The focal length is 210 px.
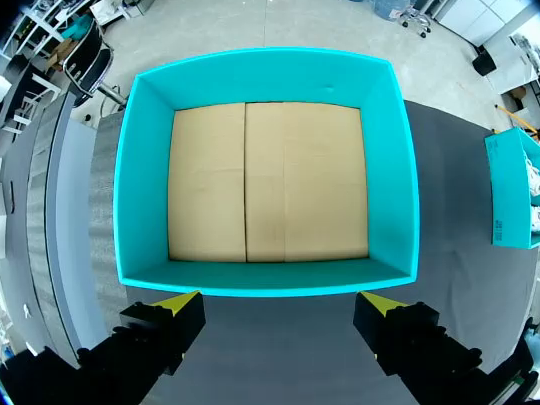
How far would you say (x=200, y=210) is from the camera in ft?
1.136

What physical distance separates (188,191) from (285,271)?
0.211 metres

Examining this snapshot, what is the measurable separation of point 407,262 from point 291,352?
0.276 meters

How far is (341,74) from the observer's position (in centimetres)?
26.1

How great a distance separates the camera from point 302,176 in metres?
0.345

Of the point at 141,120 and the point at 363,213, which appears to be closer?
the point at 141,120

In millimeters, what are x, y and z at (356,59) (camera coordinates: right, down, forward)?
(113, -197, 221)

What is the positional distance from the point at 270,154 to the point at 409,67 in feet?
4.905

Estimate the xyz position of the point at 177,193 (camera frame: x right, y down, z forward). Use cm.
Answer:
(-16.4, -1.7, 35.0)

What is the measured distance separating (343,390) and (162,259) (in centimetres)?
47.8

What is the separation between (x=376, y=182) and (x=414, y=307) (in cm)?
27.3

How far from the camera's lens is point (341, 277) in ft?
0.765

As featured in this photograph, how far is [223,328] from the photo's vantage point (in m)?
0.336

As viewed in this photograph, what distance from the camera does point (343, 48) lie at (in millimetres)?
1010

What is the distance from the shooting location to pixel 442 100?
1.008 meters

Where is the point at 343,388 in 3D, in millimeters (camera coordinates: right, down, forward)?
(160, 416, 314)

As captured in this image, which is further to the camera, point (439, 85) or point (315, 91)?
point (439, 85)

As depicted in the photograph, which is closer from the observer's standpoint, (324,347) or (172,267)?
(172,267)

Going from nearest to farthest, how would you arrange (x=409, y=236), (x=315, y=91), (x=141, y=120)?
(x=409, y=236) → (x=141, y=120) → (x=315, y=91)

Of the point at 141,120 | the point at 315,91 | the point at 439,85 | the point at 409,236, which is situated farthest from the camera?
the point at 439,85

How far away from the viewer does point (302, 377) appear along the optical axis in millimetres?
322

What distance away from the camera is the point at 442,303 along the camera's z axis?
1.038 ft

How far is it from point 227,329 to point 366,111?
18.48 inches
